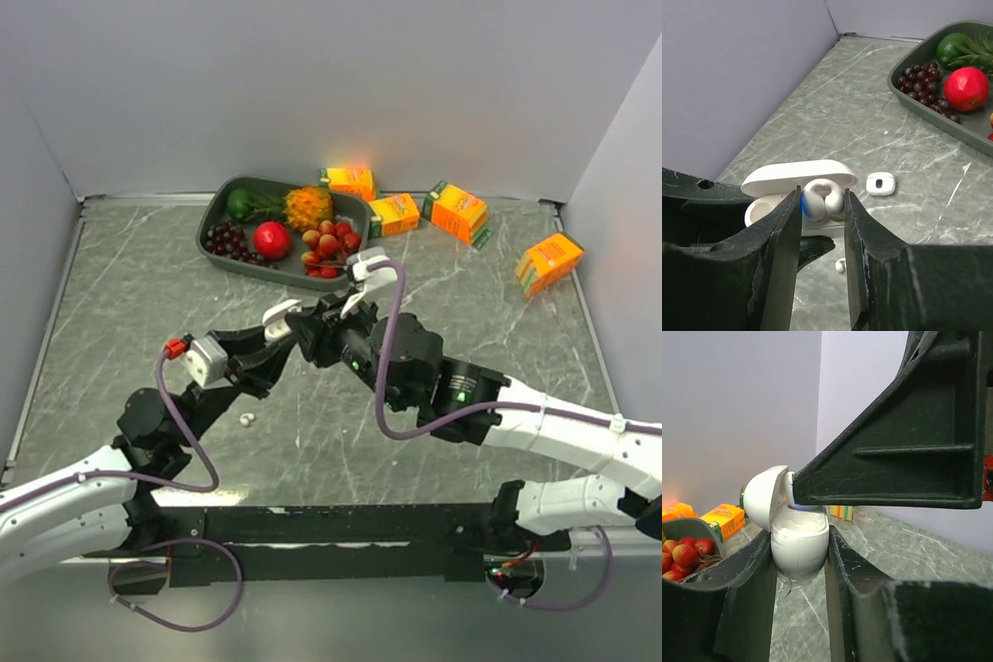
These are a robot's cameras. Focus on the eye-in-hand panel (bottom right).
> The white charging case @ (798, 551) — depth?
I'd estimate 10.1 cm.
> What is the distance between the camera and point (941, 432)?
11.5 cm, roughly.
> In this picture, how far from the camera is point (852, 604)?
3.2 cm.
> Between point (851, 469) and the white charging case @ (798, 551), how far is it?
I get 4.6 cm.
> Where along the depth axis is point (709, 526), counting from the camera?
Around 58.8 cm.
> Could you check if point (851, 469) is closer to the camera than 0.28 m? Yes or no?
Yes
